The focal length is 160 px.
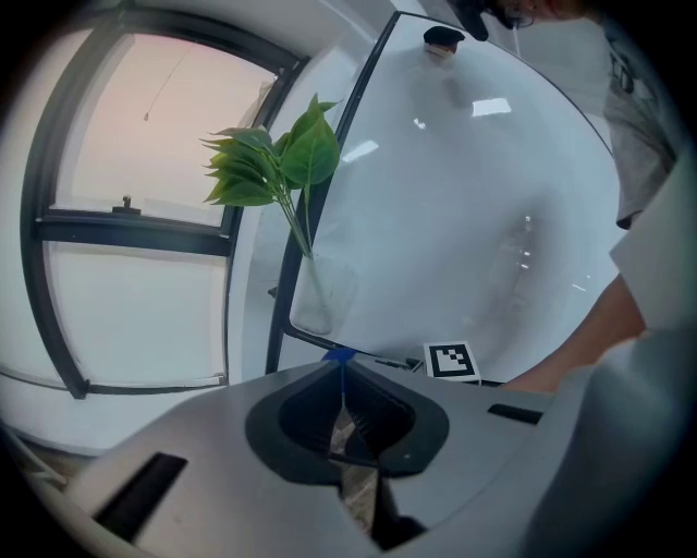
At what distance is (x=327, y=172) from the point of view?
0.162 meters

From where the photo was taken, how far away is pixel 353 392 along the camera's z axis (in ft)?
0.292

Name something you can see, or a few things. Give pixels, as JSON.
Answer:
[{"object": "cloth", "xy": [339, 355]}]

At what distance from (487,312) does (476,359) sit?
10.0cm

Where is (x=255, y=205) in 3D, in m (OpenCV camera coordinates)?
(-0.126, -0.101, 0.197)

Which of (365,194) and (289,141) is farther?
(365,194)

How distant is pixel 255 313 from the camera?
0.396m

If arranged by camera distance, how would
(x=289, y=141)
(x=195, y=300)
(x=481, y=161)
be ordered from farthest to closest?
(x=195, y=300) > (x=481, y=161) > (x=289, y=141)

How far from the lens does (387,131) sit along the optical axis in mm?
210

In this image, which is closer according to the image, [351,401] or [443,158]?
[351,401]

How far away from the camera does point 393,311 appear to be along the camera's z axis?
26.1 centimetres

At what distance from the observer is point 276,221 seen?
0.340 meters

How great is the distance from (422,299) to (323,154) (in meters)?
0.240

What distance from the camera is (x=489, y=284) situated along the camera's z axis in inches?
8.91

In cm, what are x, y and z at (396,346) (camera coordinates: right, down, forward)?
(8.8, 11.9, 27.2)

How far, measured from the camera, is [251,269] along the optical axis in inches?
14.85

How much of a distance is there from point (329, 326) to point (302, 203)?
7.62 inches

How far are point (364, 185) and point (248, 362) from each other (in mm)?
568
